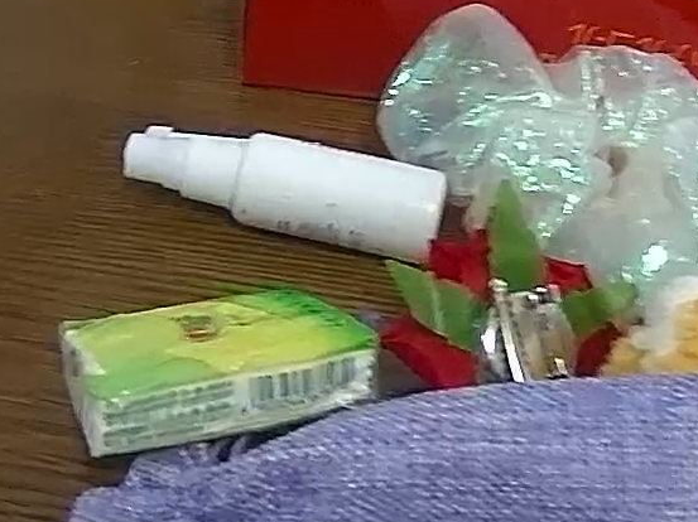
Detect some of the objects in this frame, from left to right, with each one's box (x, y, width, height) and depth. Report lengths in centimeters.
1. green box: [61, 289, 316, 167], 19.6 cm
2. white bottle: [124, 126, 323, 139], 27.1 cm

